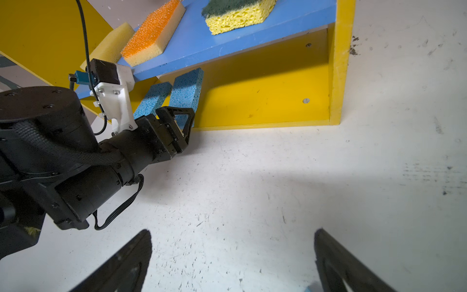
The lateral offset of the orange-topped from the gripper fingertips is 12.0 cm to the left.
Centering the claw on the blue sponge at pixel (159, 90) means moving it 20.3 cm to the left and 1.0 cm up.
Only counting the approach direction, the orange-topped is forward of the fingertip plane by 19.5 cm.
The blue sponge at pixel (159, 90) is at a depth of 44.8 cm.
